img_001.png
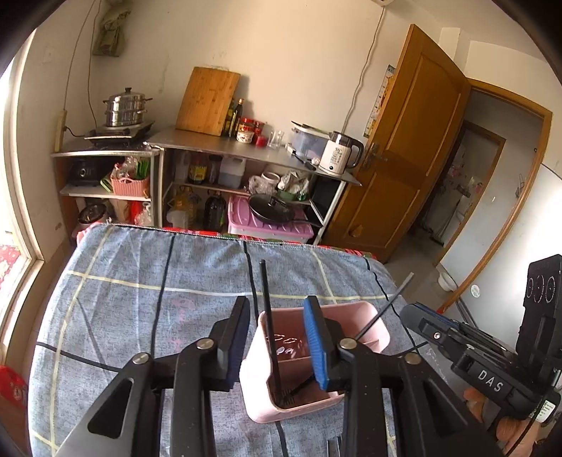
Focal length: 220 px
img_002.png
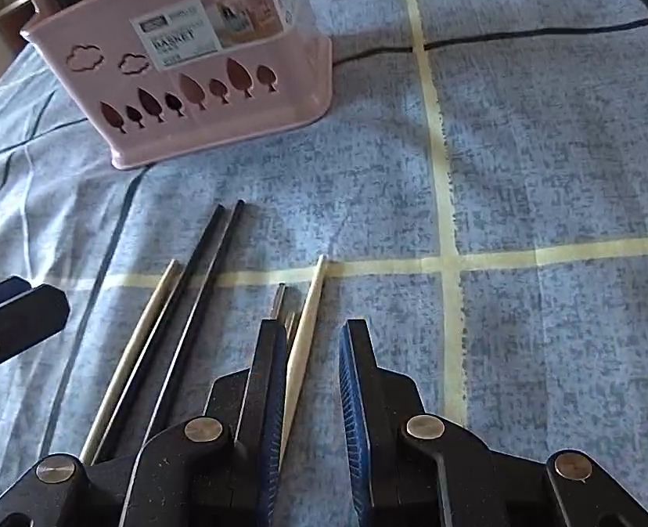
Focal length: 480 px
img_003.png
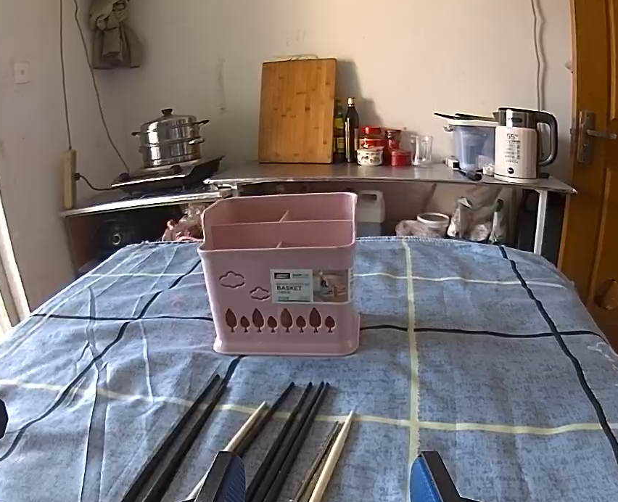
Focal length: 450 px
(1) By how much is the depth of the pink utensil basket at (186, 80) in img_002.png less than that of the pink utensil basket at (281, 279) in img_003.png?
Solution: 17.6 centimeters
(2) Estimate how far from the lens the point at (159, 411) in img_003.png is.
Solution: approx. 34.7 centimeters
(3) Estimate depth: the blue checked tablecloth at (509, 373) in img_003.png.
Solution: approx. 36.4 centimeters
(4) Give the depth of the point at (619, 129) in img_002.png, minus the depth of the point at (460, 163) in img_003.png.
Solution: -138.5 centimeters
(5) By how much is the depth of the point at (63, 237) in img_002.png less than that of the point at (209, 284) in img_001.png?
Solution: 10.8 centimeters
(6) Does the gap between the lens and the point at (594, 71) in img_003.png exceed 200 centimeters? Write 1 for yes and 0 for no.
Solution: 0
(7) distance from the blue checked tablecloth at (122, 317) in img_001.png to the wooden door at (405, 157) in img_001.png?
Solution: approx. 166.2 centimeters
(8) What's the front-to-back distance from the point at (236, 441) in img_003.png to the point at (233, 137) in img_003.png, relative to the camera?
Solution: approx. 159.3 centimeters
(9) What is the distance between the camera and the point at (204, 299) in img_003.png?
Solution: approx. 55.7 centimeters
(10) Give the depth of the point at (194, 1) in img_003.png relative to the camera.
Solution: approx. 173.3 centimeters
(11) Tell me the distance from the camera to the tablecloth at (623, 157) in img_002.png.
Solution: approx. 17.5 centimeters
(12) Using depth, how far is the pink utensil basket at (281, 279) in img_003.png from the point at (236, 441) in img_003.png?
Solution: approx. 15.7 centimeters
